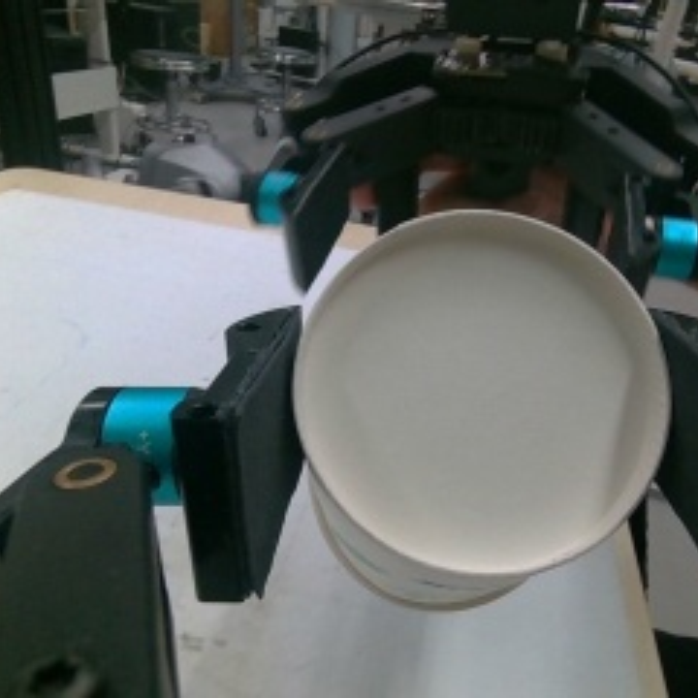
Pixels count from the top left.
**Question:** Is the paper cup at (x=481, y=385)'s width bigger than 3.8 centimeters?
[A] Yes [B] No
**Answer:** A

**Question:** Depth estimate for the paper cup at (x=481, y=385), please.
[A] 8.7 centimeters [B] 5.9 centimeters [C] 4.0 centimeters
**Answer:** A

